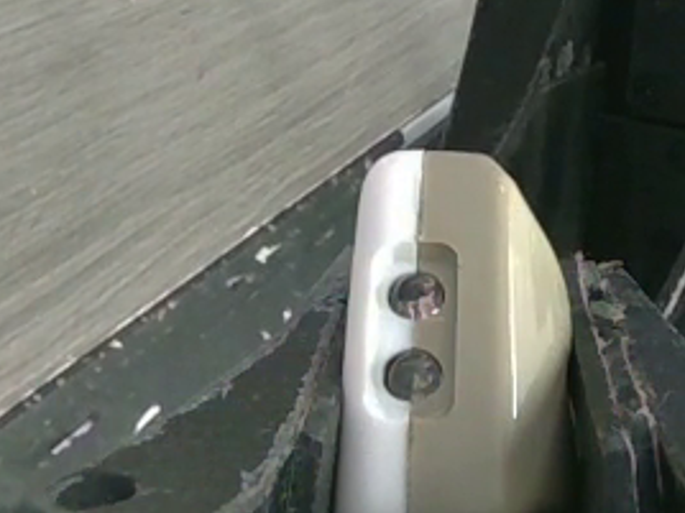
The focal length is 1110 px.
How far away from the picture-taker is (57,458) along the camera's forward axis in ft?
1.264

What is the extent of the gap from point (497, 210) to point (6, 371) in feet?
0.973

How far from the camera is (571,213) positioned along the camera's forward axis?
20.7 centimetres

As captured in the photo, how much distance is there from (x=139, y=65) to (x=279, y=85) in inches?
3.39

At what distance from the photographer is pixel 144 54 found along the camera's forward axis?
17.22 inches

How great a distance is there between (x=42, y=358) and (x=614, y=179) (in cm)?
23.4

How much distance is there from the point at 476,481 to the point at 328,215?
0.429 metres

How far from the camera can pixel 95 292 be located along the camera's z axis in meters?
0.406

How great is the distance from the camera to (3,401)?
371 mm

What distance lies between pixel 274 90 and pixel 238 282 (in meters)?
0.091

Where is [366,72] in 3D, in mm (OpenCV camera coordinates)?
(13, -94, 562)

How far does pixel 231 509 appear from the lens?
7.1 cm

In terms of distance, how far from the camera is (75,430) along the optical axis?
0.393m

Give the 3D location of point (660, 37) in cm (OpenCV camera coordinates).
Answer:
(6.0, -4.1, 20.1)

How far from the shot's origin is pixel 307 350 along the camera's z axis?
0.113 m

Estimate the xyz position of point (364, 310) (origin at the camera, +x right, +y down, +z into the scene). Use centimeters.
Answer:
(0.2, 0.5, 10.2)

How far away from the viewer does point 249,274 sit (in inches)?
18.56

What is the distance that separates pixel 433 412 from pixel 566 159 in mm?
115
